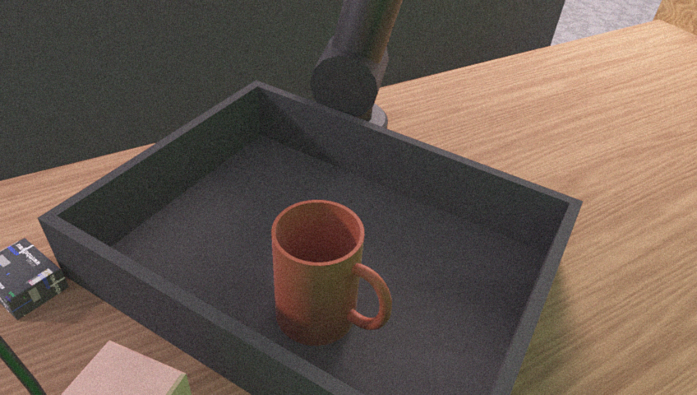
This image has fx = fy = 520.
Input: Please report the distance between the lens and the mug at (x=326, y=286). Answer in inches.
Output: 15.8 in
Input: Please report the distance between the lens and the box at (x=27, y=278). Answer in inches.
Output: 18.1 in
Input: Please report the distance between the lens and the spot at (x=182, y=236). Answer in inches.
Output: 21.3 in
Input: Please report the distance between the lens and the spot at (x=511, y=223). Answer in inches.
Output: 21.8 in
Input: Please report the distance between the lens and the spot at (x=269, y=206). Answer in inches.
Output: 22.9 in
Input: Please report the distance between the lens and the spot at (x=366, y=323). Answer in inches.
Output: 17.2 in
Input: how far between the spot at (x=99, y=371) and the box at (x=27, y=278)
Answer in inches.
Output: 7.6 in
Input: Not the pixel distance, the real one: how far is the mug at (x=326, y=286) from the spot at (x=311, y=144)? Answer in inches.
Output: 11.0 in
